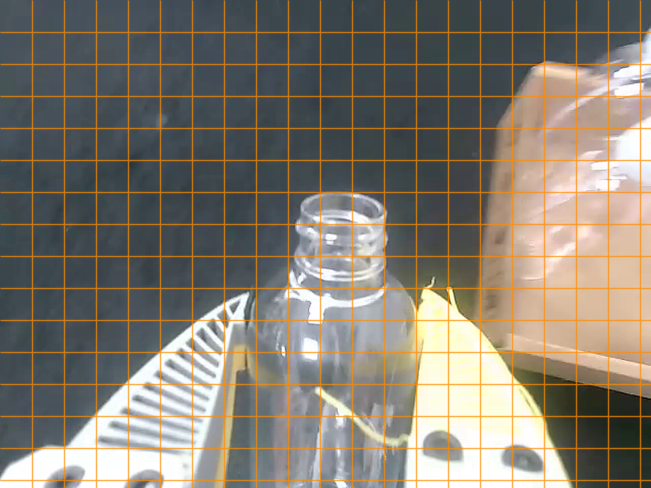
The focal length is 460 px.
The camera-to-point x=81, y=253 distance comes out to two hundred seventy-one millimetres.
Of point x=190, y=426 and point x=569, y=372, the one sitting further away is point x=569, y=372.
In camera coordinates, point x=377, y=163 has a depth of two hundred eighty-four millimetres.
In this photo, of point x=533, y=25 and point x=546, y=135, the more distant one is point x=533, y=25.
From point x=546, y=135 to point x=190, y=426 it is two hundred thirty-seven millimetres.
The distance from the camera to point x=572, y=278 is two hundred fifty-five millimetres.
